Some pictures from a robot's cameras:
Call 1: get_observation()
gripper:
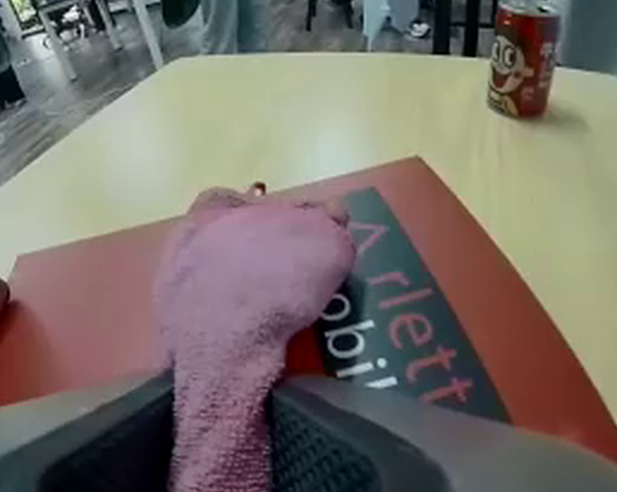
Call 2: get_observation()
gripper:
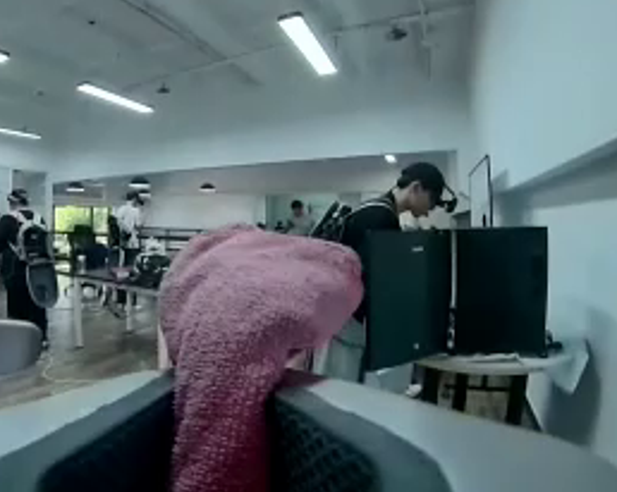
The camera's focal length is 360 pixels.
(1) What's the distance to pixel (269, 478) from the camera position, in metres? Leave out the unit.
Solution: 0.096
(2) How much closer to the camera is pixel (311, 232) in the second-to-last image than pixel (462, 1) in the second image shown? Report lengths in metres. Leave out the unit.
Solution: 2.607
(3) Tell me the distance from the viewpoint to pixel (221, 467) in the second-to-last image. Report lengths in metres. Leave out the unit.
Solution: 0.087
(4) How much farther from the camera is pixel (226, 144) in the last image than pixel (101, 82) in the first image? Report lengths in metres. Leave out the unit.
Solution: 2.403
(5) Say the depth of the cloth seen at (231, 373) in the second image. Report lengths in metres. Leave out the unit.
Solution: 0.099
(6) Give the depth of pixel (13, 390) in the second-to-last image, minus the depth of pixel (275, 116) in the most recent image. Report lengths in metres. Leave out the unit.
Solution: -4.671
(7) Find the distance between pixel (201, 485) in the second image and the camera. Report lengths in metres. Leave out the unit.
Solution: 0.086
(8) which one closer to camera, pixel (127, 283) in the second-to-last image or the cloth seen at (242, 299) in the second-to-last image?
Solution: cloth seen at (242, 299) in the second-to-last image
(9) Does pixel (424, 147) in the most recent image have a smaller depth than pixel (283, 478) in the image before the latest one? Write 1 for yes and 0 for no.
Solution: 0
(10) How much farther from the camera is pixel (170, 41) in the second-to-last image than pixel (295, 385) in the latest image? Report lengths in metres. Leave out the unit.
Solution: 2.803
